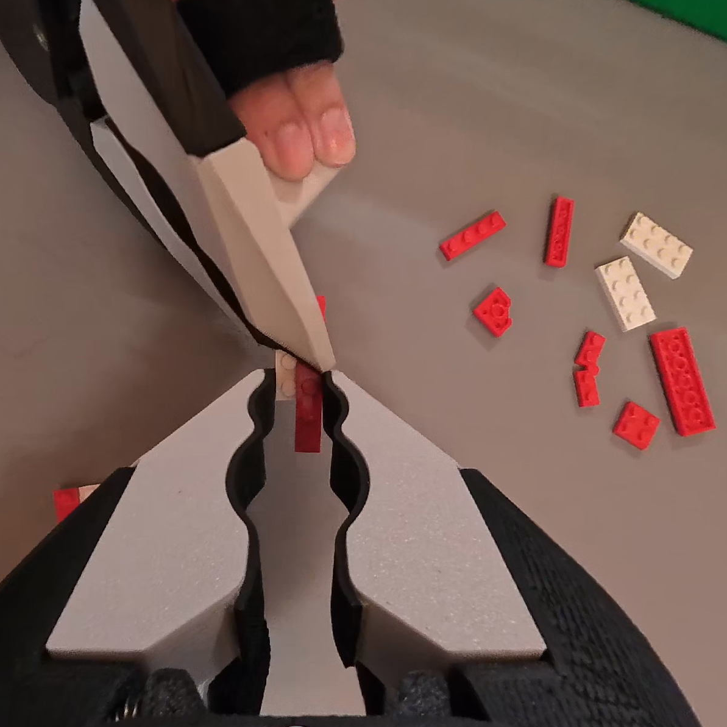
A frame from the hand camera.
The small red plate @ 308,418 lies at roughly 5.8 inches from the camera.
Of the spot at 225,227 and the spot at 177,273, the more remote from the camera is the spot at 177,273.
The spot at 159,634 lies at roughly 2.3 inches from the camera.
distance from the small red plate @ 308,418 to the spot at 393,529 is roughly 2.8 inches
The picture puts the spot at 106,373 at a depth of 7.3 inches.
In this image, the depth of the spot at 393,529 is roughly 3.2 inches.
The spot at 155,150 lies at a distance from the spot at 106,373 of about 3.9 inches.
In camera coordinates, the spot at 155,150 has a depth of 4.8 inches.
